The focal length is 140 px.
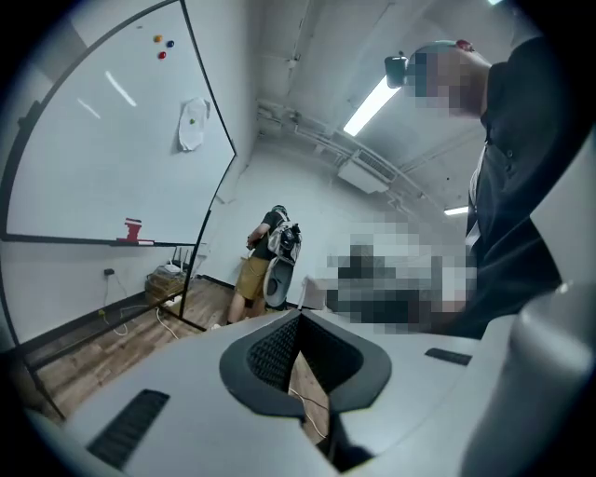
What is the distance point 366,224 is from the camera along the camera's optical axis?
3.09 m

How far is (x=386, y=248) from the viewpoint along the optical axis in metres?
3.19

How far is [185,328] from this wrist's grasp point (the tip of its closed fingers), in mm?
1627

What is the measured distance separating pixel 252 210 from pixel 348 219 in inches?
79.80

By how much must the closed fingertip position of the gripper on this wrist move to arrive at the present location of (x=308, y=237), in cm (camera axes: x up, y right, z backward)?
(7.5, 20.3, -267.6)

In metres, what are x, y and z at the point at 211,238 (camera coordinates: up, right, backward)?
(0.002, -1.581, -2.343)

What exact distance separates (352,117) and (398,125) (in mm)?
987

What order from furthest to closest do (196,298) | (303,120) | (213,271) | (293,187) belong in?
1. (293,187)
2. (213,271)
3. (303,120)
4. (196,298)

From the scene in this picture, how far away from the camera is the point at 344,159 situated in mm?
2637

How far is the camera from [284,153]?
2.72 m

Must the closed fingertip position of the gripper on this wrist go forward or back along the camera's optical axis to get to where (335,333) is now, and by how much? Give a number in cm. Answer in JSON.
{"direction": "back", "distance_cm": 3.7}

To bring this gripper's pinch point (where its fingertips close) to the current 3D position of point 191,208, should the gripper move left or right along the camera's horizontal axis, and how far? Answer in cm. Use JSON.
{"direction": "left", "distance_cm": 75.3}

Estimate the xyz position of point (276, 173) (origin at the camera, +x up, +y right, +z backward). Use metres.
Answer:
(1.312, -0.447, -2.690)

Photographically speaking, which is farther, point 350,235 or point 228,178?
point 350,235

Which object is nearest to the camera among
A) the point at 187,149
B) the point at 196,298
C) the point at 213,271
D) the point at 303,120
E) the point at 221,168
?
the point at 187,149

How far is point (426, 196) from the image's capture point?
2.17 meters

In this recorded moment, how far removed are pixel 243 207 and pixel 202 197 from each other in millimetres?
1669

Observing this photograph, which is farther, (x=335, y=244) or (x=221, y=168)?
(x=335, y=244)

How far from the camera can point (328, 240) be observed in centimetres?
286.9

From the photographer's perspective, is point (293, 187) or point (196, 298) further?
point (293, 187)

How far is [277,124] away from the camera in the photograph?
84.50 inches

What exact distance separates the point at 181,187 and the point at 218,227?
75.81 inches

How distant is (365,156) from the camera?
6.925ft

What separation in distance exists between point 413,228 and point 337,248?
244.6 cm

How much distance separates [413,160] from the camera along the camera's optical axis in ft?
6.80

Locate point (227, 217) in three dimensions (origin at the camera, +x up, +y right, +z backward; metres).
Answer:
(0.388, -1.321, -2.462)

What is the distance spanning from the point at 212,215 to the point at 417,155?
12.535 ft
